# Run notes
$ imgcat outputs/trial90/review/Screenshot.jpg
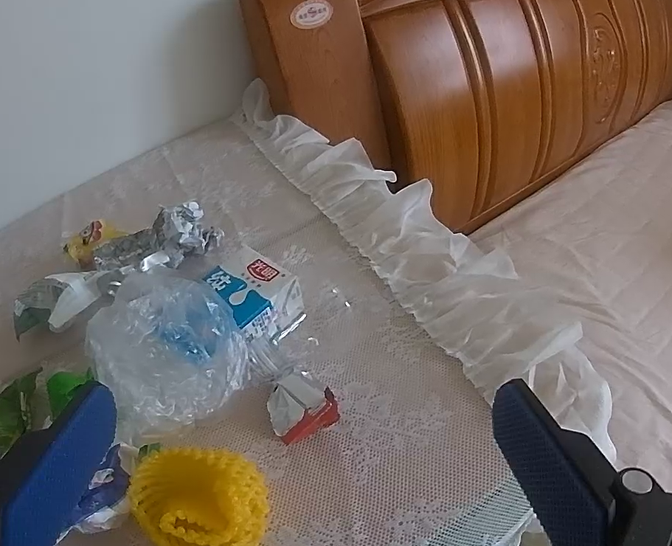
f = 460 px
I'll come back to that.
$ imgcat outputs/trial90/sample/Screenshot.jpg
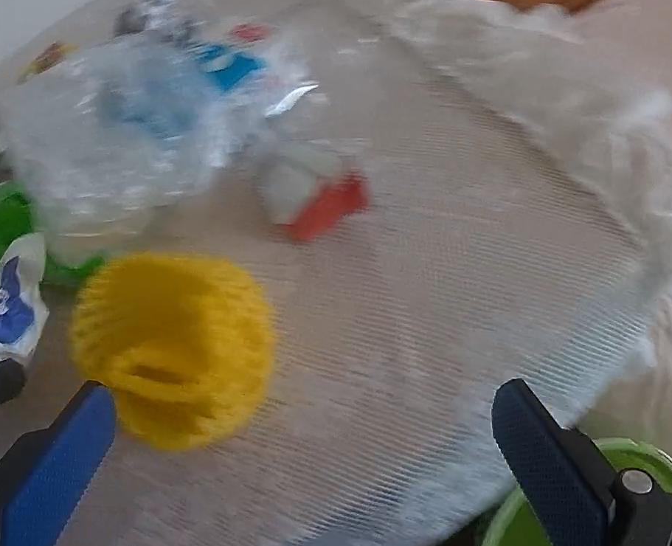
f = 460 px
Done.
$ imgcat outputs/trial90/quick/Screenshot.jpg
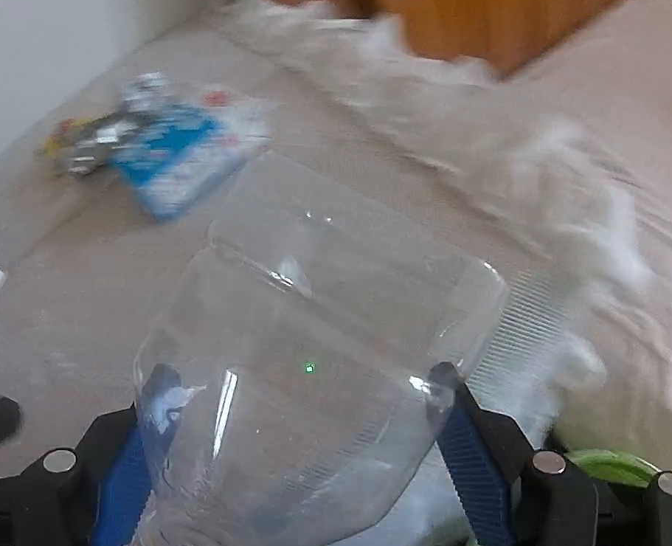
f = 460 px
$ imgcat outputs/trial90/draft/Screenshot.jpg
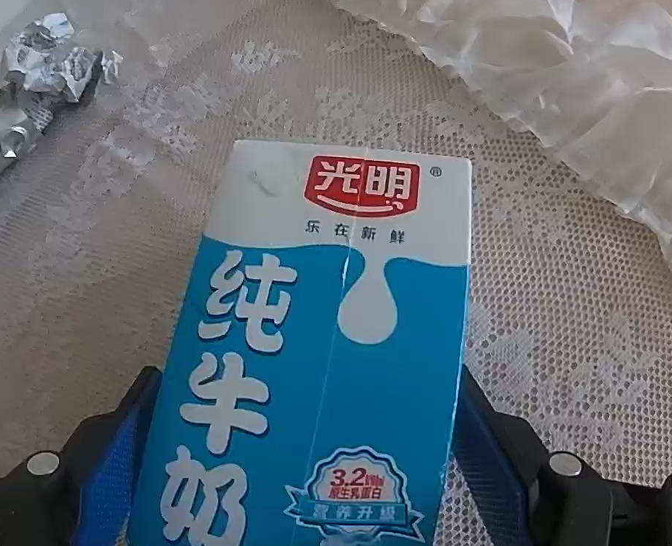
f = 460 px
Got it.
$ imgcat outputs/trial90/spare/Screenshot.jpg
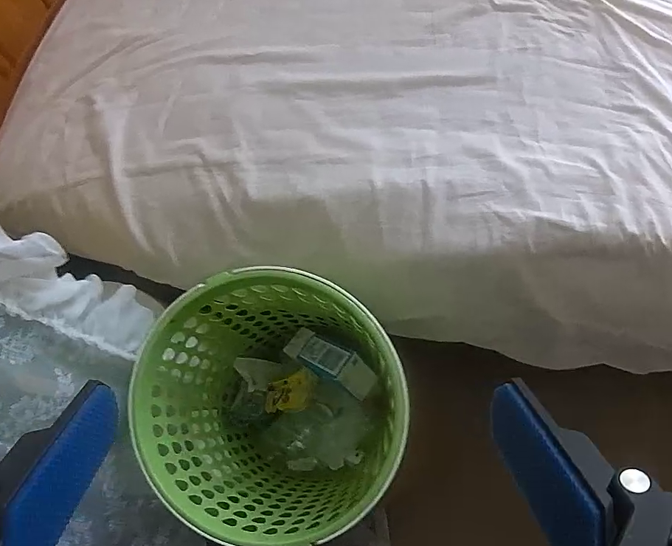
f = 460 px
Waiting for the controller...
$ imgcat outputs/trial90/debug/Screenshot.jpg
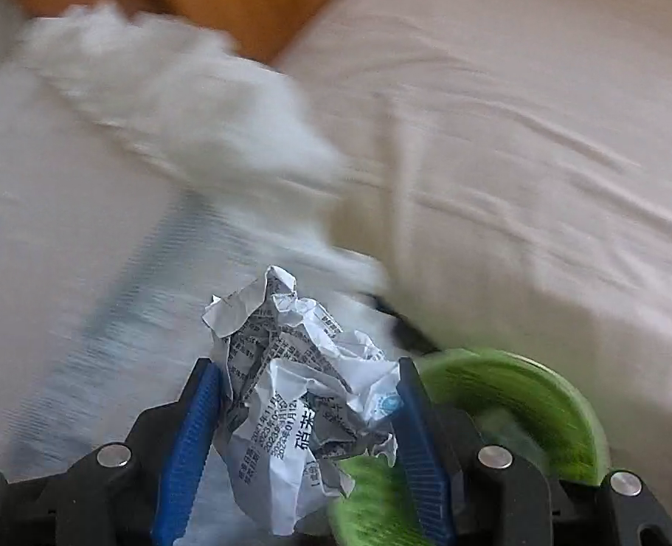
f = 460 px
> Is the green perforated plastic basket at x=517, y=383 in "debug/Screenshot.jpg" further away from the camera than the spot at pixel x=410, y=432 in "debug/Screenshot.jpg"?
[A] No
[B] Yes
B
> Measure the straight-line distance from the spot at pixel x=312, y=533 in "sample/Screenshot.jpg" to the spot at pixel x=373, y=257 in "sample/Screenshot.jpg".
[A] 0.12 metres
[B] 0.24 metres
A
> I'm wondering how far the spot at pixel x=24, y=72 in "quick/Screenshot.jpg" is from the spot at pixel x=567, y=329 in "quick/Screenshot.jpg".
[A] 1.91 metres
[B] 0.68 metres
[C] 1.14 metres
B
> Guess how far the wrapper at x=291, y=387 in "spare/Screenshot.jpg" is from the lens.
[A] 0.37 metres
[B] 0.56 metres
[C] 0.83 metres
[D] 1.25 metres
B
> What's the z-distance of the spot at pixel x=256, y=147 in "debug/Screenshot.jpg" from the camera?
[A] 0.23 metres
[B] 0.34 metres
A
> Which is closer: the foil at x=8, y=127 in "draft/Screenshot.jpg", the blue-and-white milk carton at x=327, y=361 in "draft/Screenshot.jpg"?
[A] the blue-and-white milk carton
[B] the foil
A
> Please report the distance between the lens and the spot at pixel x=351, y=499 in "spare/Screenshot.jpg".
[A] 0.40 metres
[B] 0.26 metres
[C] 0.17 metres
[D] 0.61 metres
A
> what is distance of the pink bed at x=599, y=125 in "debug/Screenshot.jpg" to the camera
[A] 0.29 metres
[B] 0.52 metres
B
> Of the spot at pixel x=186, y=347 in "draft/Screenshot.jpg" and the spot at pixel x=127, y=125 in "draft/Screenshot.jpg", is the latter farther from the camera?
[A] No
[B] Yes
B
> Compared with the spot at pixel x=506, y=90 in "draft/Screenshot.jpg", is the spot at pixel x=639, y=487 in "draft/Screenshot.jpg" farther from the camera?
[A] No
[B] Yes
A
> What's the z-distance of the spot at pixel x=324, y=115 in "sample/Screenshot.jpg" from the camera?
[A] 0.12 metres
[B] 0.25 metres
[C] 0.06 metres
B
